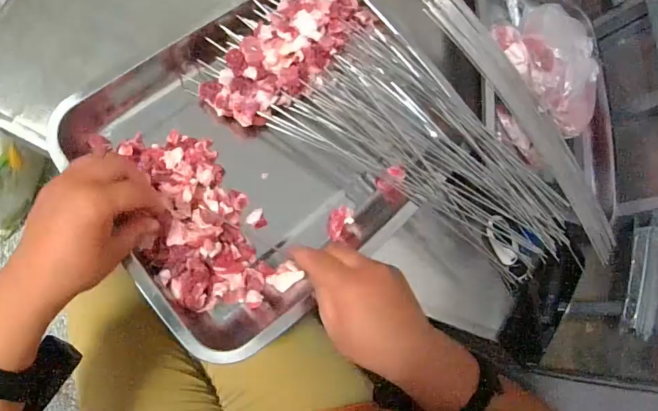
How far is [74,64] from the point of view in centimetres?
36.1

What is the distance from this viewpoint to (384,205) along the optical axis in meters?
0.401

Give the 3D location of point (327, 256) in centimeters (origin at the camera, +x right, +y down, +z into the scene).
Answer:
(0.0, 3.6, 29.8)

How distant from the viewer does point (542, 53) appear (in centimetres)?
44.1

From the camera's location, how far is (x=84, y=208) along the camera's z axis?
22.6 cm

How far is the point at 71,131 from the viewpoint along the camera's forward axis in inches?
13.34

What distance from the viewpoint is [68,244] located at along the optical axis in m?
0.217

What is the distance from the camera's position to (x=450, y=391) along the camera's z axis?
0.295 meters

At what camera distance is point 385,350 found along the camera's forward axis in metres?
0.281

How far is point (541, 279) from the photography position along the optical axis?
475mm
